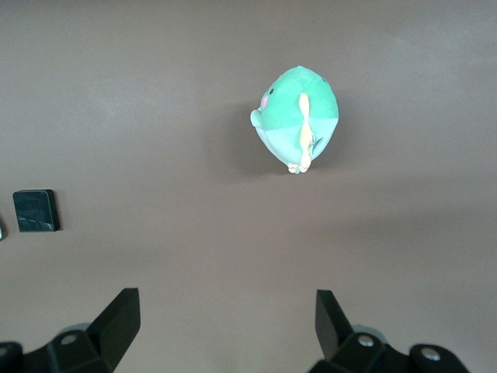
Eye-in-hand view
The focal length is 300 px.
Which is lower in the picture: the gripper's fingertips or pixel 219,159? The gripper's fingertips.
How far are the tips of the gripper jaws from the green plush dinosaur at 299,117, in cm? Roughly 26 cm.
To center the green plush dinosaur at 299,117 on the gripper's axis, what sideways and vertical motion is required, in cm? Right: 7 cm / up: 12 cm.
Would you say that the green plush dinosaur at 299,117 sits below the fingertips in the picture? No.
